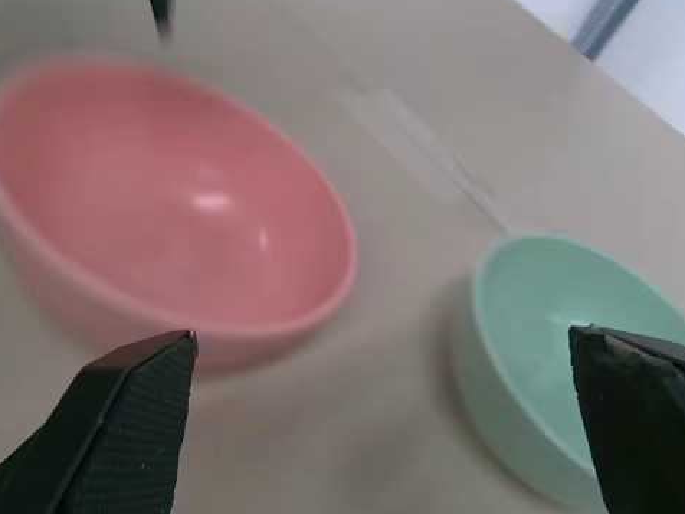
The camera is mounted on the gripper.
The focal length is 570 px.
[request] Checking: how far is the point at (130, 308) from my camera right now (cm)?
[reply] I'd estimate 16.6 cm.
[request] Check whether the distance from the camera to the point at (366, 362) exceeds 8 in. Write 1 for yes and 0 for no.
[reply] 1
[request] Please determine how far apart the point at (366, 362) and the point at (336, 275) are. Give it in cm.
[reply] Just about 4.4 cm.
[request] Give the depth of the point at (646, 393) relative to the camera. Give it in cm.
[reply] Depth: 7.5 cm.
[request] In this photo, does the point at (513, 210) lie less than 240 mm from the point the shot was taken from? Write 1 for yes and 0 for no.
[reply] 0
